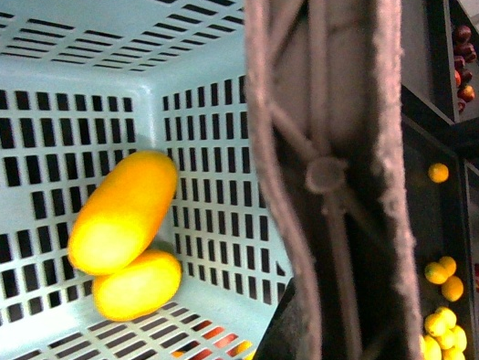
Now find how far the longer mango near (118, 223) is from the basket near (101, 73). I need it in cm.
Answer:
12.6
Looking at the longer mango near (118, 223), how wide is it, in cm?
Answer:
5.4
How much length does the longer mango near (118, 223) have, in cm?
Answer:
10.7
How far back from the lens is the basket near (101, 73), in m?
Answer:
0.290
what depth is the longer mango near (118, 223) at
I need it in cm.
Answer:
25.8
